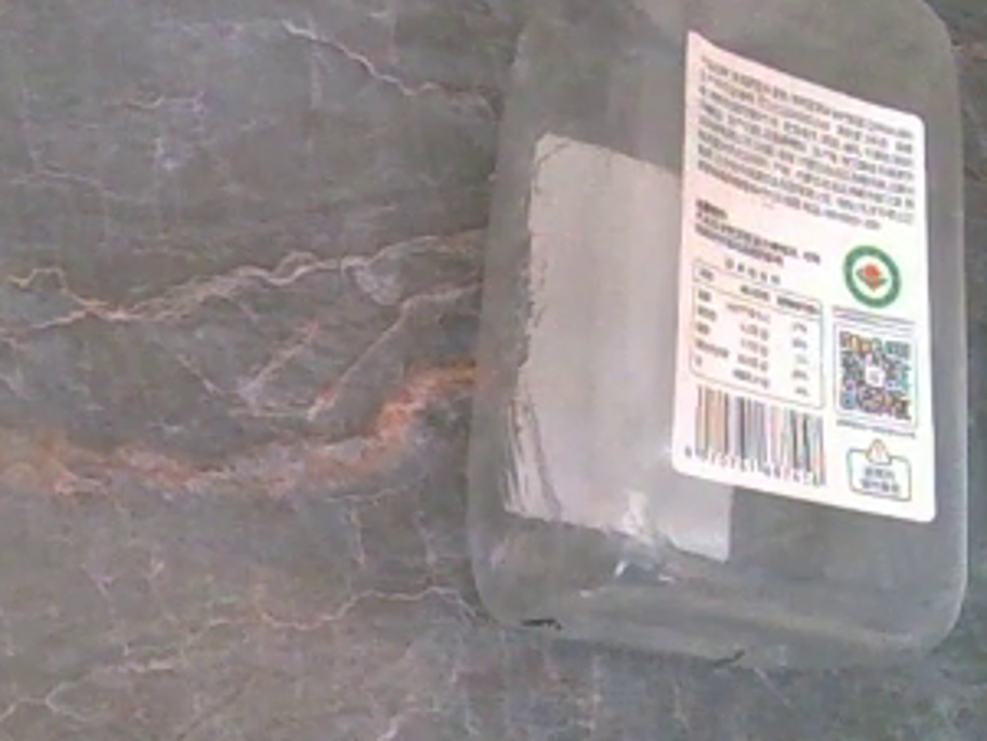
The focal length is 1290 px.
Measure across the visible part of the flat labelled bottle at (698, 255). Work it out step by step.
True size: about 9.4 cm
Endpoints: (486, 255), (959, 255)
Size in pixels = 959 - 486 = 473 px
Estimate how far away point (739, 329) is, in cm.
23.1
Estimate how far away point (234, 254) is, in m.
0.25
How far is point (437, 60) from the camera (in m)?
0.28
